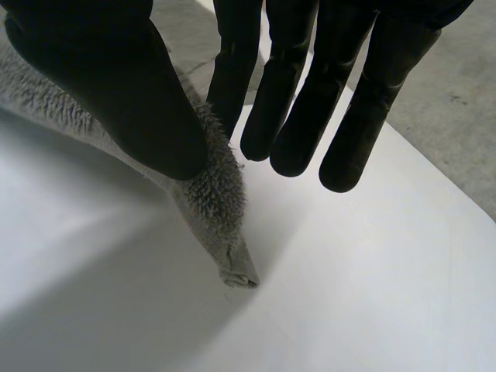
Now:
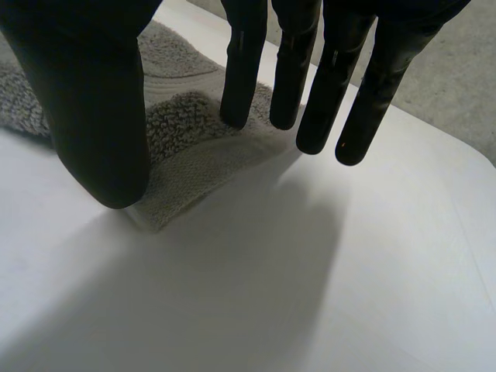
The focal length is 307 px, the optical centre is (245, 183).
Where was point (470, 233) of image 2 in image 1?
[453, 324]
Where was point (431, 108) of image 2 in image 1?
[466, 174]
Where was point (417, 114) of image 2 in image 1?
[451, 176]
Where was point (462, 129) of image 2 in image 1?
[490, 202]
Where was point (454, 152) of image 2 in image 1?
[472, 228]
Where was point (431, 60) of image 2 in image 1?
[479, 131]
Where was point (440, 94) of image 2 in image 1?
[479, 164]
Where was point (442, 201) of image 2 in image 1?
[439, 288]
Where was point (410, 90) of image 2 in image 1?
[451, 152]
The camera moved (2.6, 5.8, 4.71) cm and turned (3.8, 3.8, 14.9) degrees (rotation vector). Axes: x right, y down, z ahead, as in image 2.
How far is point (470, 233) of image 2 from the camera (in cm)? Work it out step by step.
Same point in image 1: (453, 324)
Lens distortion: small
With the camera's turn undone = (453, 324) rotated by (-3.8, -3.8, -14.9) degrees = (460, 287)
Parallax in y = 287 − 233 = 54 px
Pixels from centre = 287 − 183 = 104 px
Depth = (focal length × move down − pixels from centre × move ahead) / parallax = (307 × 5.8 − 104 × 4.71) / 54 = (1780.6 − 489.84) / 54 = 1290.76 / 54 = 23.9 cm
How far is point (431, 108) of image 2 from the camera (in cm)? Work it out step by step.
Same point in image 1: (466, 174)
Lens distortion: small
With the camera's turn undone = (466, 174) rotated by (-3.8, -3.8, -14.9) degrees = (429, 143)
Parallax in y = 143 − 108 = 35 px
Pixels from centre = 143 − 183 = -40 px
Depth = (focal length × move down − pixels from centre × move ahead) / parallax = (307 × 5.8 − (-40) × 4.71) / 35 = (1780.6 − (-188.4)) / 35 = 1969 / 35 = 56.3 cm
